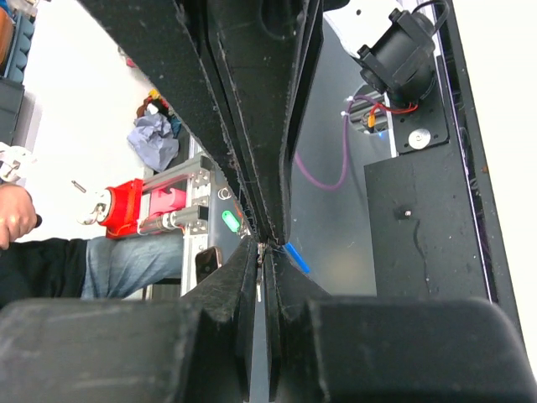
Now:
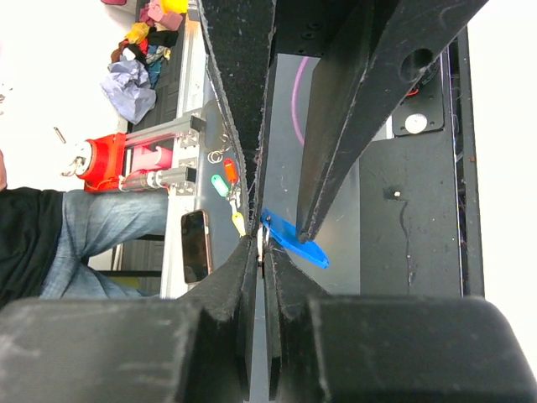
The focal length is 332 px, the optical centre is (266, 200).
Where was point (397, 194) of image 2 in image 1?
[408, 213]
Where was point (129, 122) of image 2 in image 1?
[155, 171]
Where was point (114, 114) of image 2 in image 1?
[140, 165]
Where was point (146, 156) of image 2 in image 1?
[162, 199]
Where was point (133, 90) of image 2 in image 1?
[157, 141]
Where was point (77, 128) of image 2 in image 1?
[107, 180]
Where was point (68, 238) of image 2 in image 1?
[91, 285]
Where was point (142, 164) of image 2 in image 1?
[158, 207]
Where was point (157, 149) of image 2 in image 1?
[171, 190]
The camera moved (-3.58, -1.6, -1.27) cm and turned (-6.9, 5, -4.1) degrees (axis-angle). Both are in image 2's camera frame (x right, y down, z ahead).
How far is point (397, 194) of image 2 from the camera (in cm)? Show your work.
Match in image 1: (408, 213)
Lens distortion: small
Corrected for the turn = (408, 213) rotated by (6.9, -5, 4.1) degrees = (375, 182)
Disparity in x = 375 - 397 = -22 px
Pixels from centre = 375 - 266 = 109 px
Depth = (focal length * move right - pixels from centre * move ahead) / disparity = (332 * (-3.58) - 109 * (-1.27)) / (-22) = (-1188.56 - (-138.43)) / (-22) = -1050.13 / (-22) = 47.7 cm
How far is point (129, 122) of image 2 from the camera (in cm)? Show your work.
Match in image 1: (155, 171)
Lens distortion: small
Corrected for the turn = (155, 171) rotated by (6.9, -5, 4.1) degrees = (123, 119)
Disparity in x = 123 - 129 = -6 px, too small to triangulate
Depth by eye ≈ 238.0 cm
